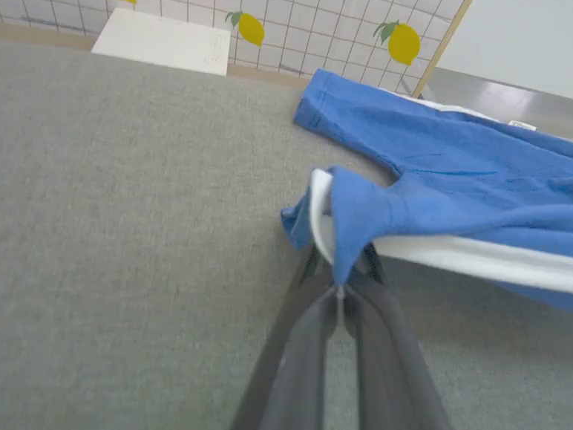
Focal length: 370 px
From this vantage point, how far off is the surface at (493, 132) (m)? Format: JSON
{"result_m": 0.291}
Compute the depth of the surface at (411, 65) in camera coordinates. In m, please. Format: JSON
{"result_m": 0.810}
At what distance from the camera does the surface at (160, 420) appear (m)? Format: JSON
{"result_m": 0.151}
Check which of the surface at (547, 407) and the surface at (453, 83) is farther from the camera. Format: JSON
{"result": "surface at (453, 83)"}
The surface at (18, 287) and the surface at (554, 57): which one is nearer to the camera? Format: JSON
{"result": "surface at (18, 287)"}
